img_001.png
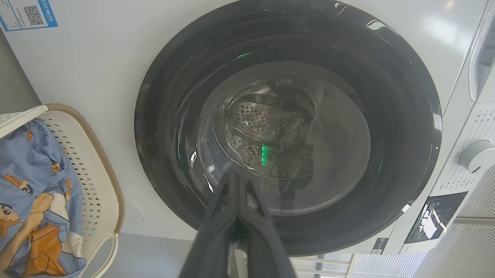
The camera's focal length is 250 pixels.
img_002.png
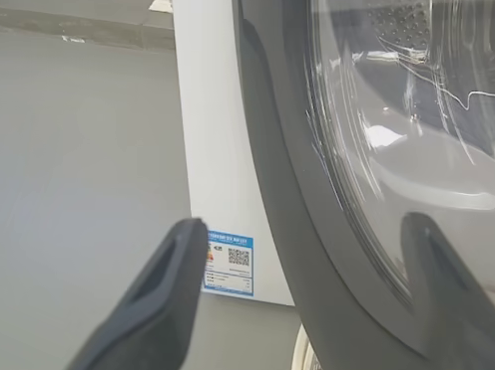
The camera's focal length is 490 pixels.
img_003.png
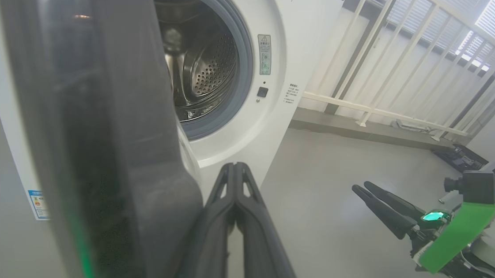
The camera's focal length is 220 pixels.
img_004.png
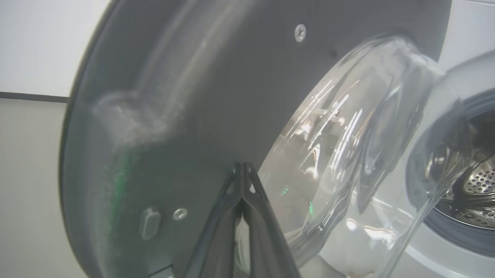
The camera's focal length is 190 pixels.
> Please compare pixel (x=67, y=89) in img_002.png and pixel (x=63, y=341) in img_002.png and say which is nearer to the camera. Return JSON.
{"estimate": "pixel (x=63, y=341) in img_002.png"}
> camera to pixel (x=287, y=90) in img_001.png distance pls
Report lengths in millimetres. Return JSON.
{"estimate_mm": 422}
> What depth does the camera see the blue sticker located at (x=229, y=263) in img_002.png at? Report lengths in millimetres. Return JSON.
{"estimate_mm": 611}
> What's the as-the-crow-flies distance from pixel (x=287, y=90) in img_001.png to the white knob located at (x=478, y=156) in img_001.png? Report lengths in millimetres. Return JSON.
{"estimate_mm": 306}
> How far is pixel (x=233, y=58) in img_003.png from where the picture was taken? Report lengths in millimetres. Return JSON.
{"estimate_mm": 439}
